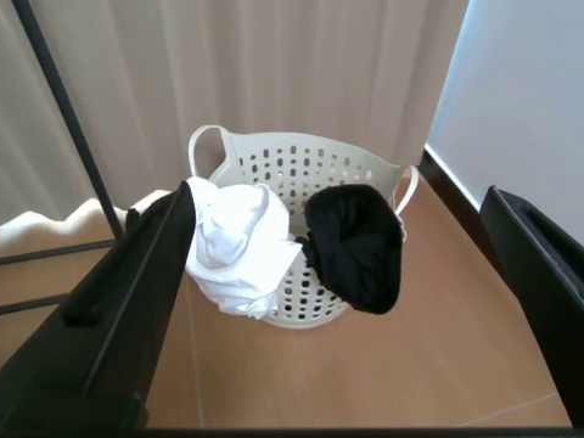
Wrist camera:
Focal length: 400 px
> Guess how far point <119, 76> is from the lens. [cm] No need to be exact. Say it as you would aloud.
Ninety-nine centimetres.
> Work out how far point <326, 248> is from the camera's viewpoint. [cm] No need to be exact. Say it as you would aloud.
Sixty-six centimetres.
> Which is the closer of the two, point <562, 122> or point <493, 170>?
Point <562, 122>.
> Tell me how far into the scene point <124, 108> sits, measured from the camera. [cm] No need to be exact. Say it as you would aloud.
One hundred five centimetres.
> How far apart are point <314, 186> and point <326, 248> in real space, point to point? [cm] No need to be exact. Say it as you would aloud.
Forty-two centimetres.
